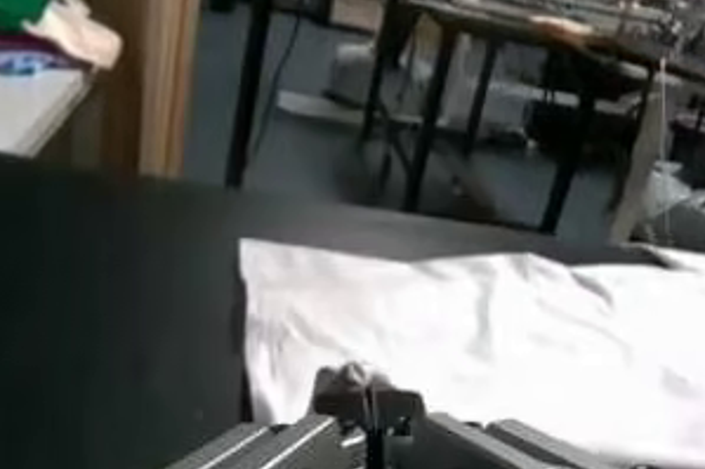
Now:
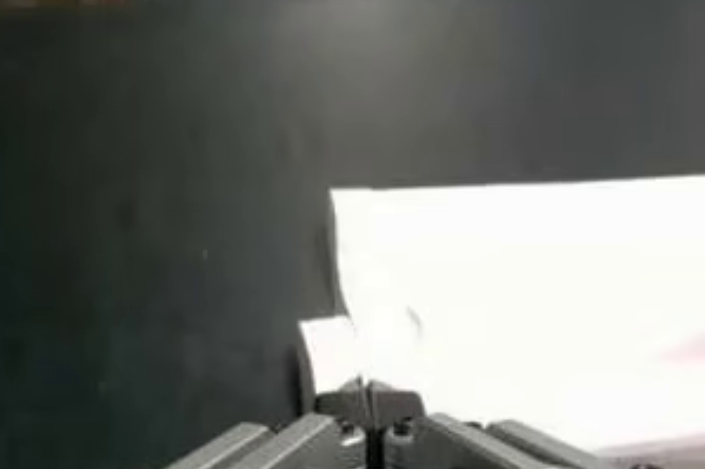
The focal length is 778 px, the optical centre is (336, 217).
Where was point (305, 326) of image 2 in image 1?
out of view
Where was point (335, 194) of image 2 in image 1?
hidden
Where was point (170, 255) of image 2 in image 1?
[167, 409]
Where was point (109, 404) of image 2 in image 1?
out of view
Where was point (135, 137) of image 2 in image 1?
[163, 301]
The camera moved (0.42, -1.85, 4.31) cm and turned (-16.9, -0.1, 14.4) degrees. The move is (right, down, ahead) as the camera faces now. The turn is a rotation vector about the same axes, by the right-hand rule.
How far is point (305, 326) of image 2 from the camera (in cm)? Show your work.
Same point in image 1: out of view, so can't triangulate
Depth ~ 29.7 cm
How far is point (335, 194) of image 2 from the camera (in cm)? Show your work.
Same point in image 1: hidden, so can't triangulate
Depth ~ 35.7 cm
